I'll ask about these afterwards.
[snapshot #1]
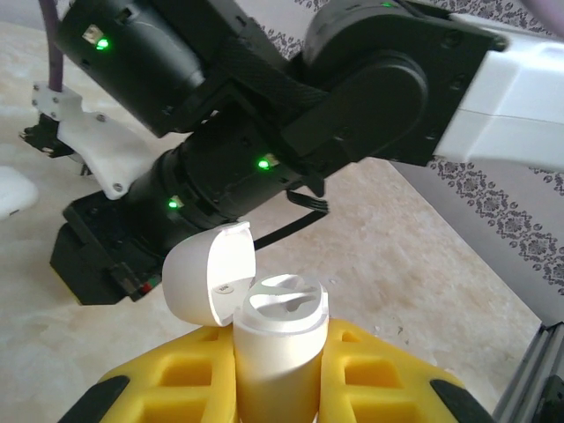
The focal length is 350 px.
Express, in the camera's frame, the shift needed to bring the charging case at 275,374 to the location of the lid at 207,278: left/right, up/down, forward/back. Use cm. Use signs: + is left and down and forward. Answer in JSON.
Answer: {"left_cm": 1.4, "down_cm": -1.9, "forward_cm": 0.1}
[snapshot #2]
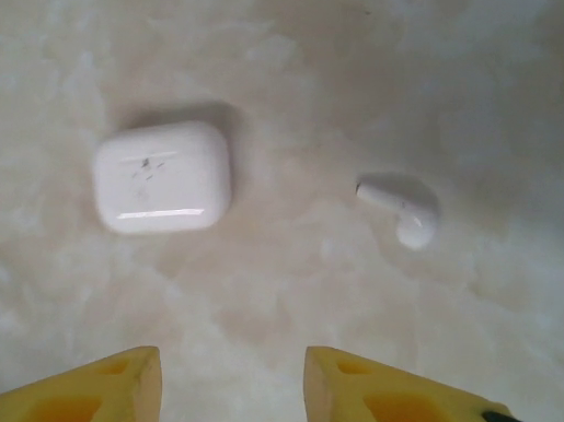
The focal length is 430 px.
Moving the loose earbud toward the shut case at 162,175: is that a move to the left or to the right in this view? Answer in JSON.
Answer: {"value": "left"}
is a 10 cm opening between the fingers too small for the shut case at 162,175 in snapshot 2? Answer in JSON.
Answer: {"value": false}
